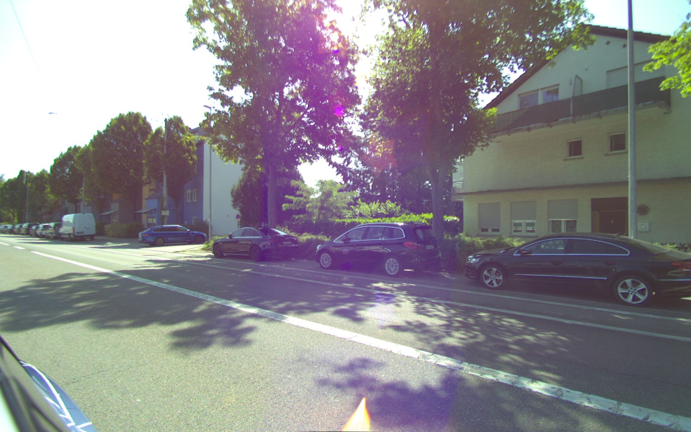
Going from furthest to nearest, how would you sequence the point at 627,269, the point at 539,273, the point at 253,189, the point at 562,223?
the point at 253,189
the point at 562,223
the point at 539,273
the point at 627,269

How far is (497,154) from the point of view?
19288mm

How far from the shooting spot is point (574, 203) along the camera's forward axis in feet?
54.3

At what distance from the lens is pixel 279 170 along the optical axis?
2214 centimetres

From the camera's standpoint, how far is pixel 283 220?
25305 mm

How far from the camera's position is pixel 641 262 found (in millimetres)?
7013

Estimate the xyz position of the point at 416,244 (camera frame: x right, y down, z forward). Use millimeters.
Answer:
(2252, 837, 10543)

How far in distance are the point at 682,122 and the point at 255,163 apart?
728 inches

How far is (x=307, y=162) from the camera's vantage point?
70.6 ft

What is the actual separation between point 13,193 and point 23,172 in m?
4.62

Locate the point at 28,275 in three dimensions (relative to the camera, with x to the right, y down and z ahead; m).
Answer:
(-8.87, 1.69, 10.23)

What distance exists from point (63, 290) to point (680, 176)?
19207 mm

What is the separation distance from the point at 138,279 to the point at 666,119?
63.8 feet

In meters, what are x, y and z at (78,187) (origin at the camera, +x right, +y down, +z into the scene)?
(-37.99, -3.90, 52.12)

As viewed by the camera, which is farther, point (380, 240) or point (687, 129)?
point (687, 129)

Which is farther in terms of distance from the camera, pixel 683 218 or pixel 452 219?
pixel 452 219

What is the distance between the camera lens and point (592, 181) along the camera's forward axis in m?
16.0

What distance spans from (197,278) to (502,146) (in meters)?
16.5

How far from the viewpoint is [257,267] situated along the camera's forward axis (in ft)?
44.2

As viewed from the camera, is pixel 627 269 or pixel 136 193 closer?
pixel 627 269

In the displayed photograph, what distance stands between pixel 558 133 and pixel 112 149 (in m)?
39.9

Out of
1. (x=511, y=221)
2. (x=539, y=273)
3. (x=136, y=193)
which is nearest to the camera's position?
(x=539, y=273)

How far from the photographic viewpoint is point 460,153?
1223 cm
